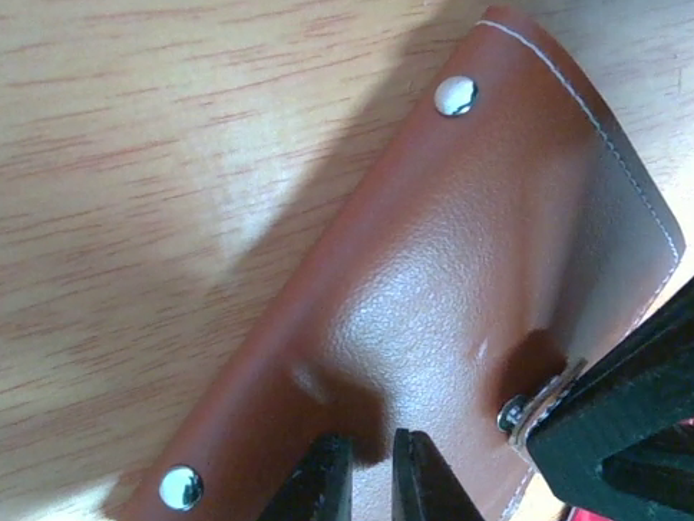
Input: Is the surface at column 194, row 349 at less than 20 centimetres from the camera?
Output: Yes.
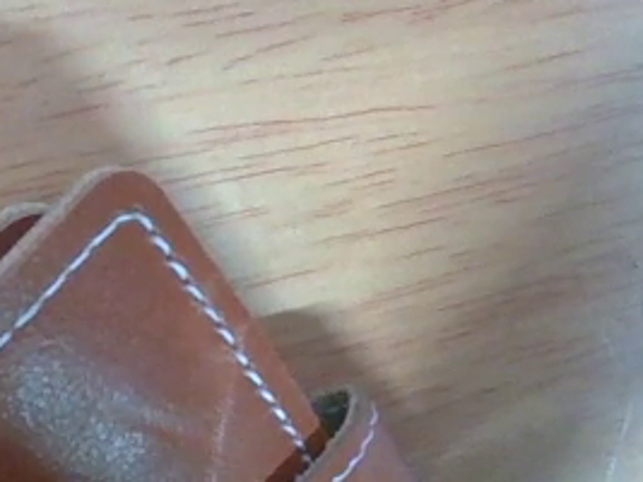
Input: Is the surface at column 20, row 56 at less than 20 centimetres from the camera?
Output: Yes.
